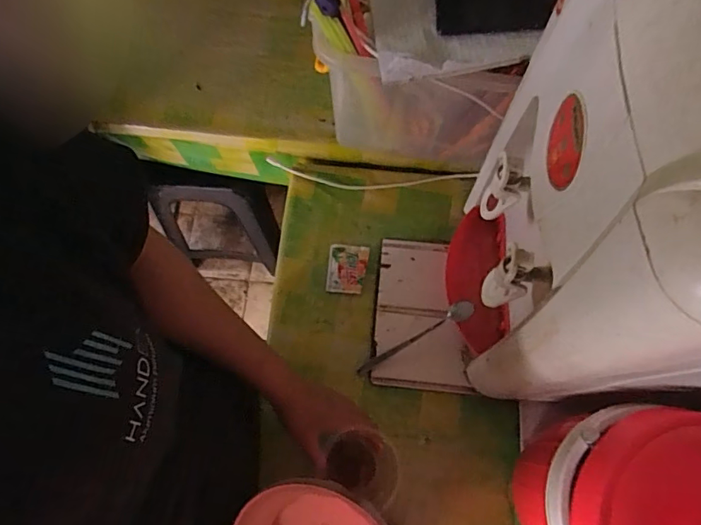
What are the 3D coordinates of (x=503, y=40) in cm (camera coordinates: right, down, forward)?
(16.7, -24.4, 53.3)

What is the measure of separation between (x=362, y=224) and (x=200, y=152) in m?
0.319

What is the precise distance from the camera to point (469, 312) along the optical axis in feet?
2.098

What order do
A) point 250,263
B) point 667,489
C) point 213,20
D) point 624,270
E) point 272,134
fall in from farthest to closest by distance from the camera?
point 250,263 > point 213,20 > point 272,134 > point 667,489 > point 624,270

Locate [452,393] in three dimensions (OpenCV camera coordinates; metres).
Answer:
(0.140, 0.179, 0.659)

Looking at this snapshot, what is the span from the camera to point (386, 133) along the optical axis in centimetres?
70.7

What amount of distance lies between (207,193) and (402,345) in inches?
25.49

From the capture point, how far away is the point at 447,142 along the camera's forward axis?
0.702m

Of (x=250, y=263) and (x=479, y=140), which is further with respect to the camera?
(x=250, y=263)

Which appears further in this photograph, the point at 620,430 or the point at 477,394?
the point at 477,394

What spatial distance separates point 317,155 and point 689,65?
57.5 cm

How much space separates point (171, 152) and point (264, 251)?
460 mm

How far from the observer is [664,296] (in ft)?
0.784

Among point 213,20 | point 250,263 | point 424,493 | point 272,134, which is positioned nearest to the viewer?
point 424,493

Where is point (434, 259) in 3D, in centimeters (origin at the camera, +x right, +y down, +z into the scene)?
(12.4, -0.5, 71.4)

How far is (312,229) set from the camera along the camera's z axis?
73.4 cm

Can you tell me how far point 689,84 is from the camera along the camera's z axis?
9.40 inches

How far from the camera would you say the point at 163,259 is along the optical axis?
0.404 metres

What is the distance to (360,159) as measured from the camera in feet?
2.507

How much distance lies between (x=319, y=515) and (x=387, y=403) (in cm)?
25.7

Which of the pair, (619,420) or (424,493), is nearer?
(619,420)

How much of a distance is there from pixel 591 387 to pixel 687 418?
7.5 centimetres

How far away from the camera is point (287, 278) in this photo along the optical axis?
69.4 cm
